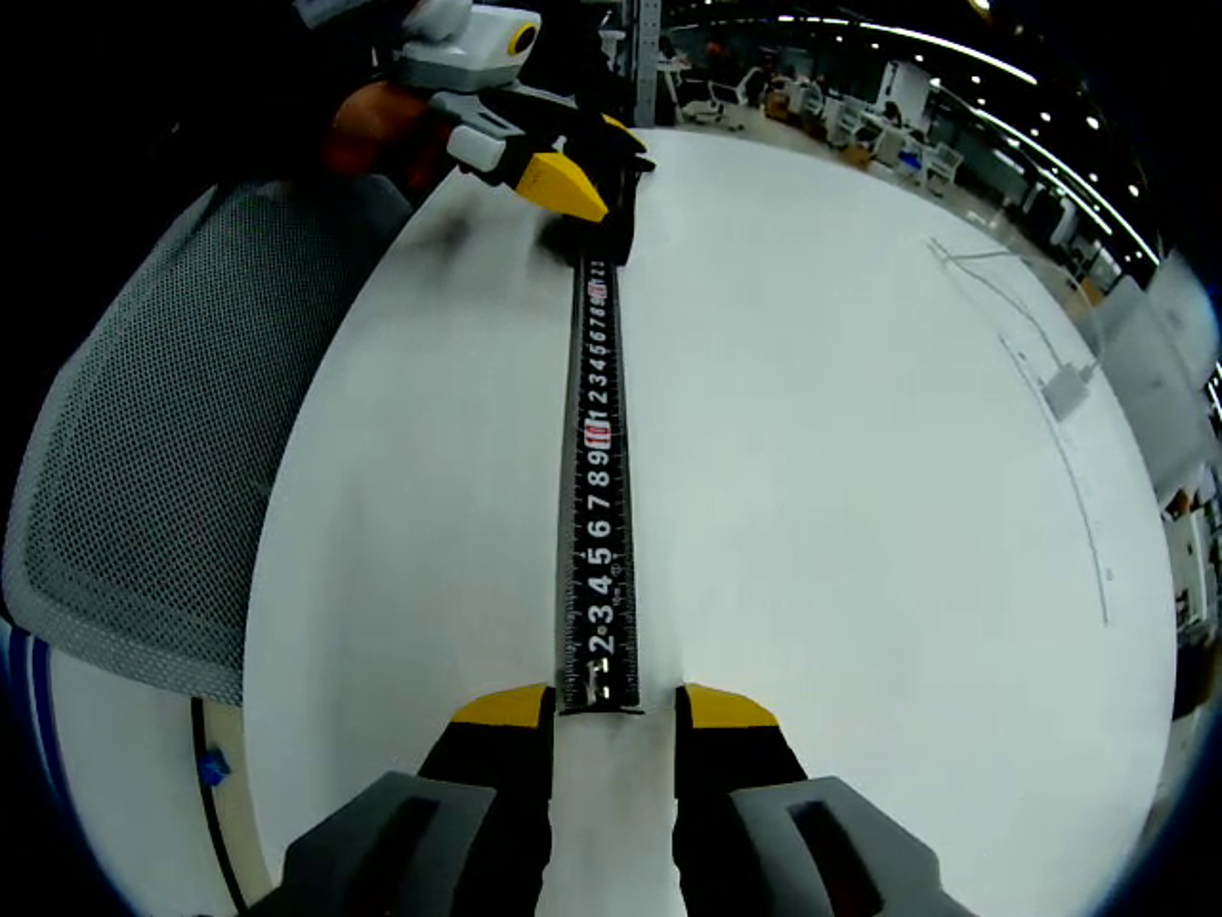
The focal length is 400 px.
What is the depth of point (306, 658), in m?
0.121
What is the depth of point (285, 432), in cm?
19.1
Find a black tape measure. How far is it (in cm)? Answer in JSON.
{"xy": [600, 682], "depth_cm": 11.5}
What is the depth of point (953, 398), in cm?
18.5
